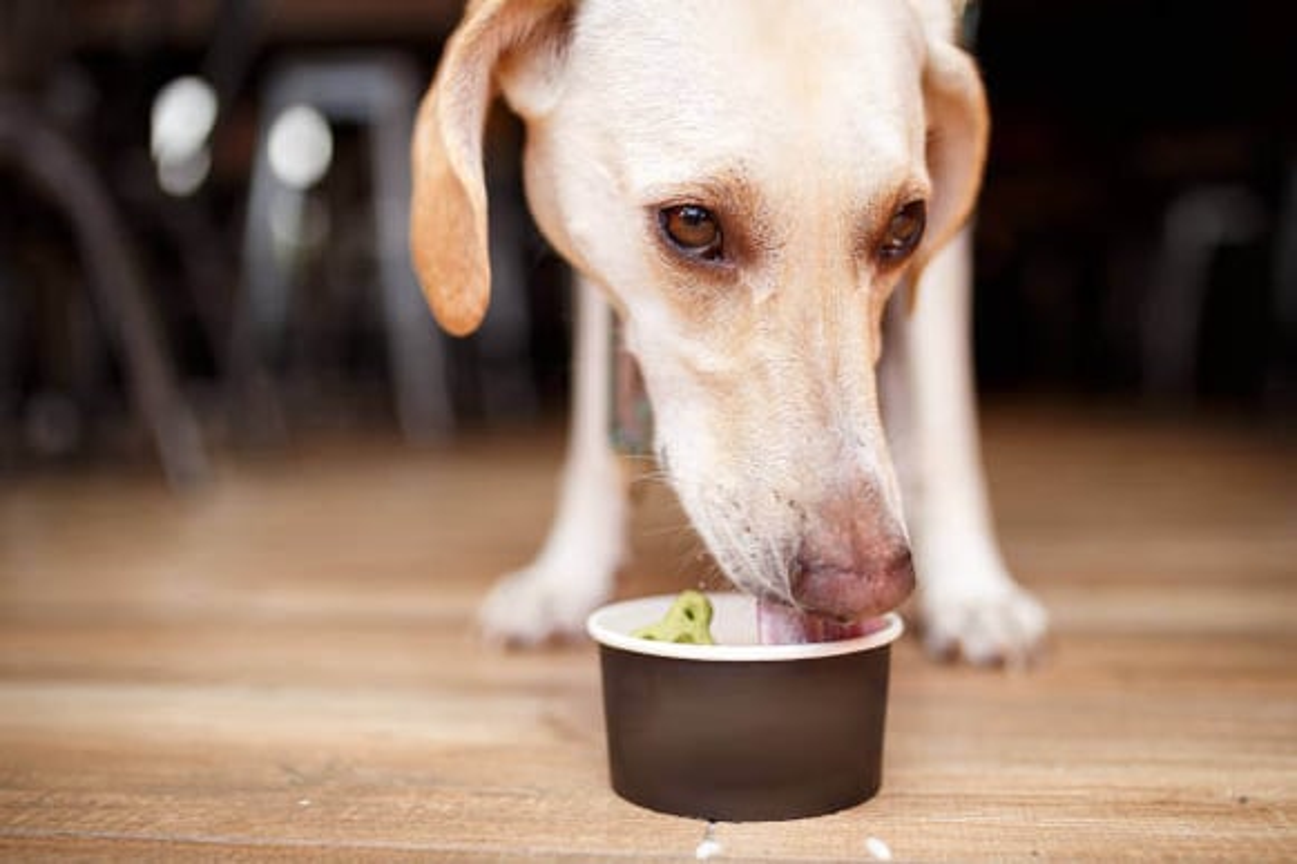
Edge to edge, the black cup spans 9.9cm.
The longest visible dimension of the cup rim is 11.9cm.
